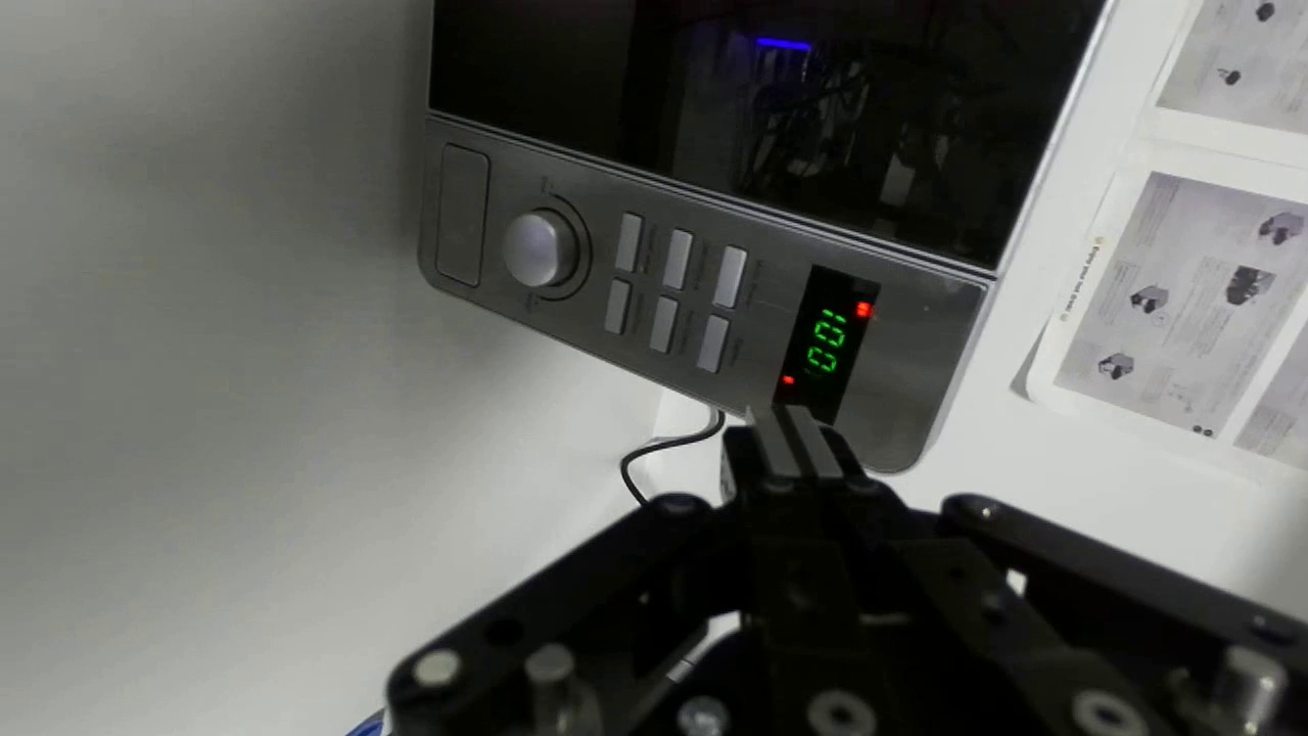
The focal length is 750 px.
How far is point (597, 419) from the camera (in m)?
0.67
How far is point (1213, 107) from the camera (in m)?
0.50
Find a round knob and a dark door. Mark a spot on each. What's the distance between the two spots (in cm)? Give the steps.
Round knob: at (539, 248), depth: about 30.8 cm
Dark door: at (756, 113), depth: about 25.6 cm
Offset across the image: about 9.1 cm
Depth offset = 30.8 - 25.6 = 5.2 cm
Total distance = sqrt(offset across the image^2 + depth offset^2) = sqrt(9.1^2 + 5.2^2) = 10.5 cm
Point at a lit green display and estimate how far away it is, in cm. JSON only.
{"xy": [828, 342], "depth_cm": 26.8}
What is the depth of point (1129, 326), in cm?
56.5
